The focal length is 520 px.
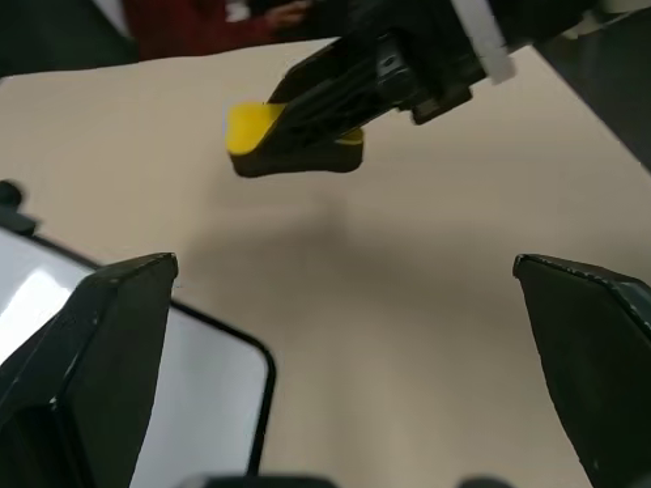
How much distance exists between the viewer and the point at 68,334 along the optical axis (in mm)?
65

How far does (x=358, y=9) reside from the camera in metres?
0.223

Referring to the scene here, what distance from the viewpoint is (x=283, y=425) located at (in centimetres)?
22.2

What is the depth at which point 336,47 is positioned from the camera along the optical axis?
0.765 feet

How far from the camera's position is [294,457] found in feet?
0.692

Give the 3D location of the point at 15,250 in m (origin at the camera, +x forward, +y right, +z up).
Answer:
(0.199, -0.123, -0.003)

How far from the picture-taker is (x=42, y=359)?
0.061 m

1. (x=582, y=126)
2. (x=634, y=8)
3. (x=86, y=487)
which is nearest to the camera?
(x=86, y=487)

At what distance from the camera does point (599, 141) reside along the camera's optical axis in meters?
0.355

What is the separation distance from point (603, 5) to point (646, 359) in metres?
0.173

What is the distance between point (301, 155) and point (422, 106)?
5.9 cm

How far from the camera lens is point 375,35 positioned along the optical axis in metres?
0.213

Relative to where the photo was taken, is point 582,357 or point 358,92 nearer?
point 582,357

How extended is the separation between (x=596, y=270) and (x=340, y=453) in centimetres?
15.2

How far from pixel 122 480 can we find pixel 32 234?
170 mm

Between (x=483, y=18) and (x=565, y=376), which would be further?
(x=483, y=18)

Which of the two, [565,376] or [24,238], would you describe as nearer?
[565,376]

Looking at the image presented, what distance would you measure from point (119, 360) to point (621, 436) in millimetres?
70

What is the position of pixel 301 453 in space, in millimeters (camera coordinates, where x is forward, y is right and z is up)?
(212, -10, -85)

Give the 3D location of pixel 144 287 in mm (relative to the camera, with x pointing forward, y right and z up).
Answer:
(86, -30, -7)

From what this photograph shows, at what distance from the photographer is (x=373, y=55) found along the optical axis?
0.701 ft

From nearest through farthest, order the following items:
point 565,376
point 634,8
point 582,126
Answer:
point 565,376 < point 634,8 < point 582,126

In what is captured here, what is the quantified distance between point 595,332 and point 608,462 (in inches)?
0.71
